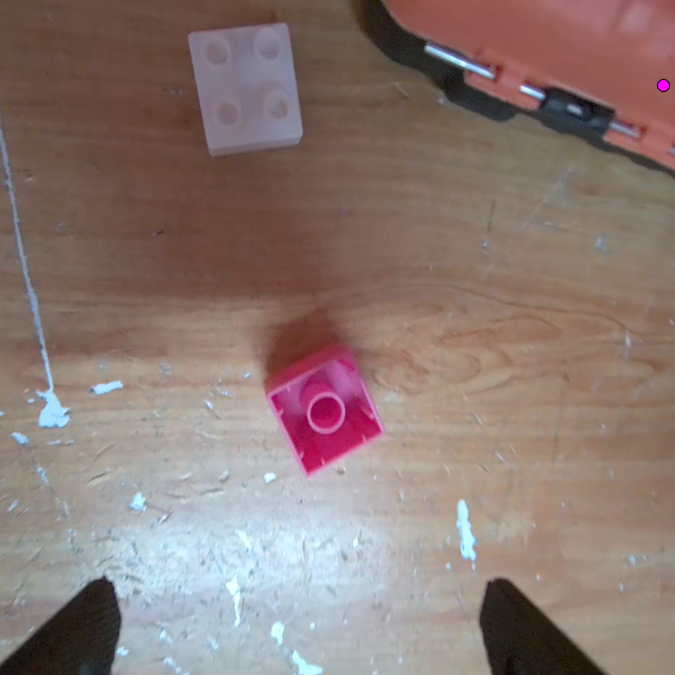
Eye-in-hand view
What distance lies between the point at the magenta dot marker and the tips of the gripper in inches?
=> approx 6.3 in
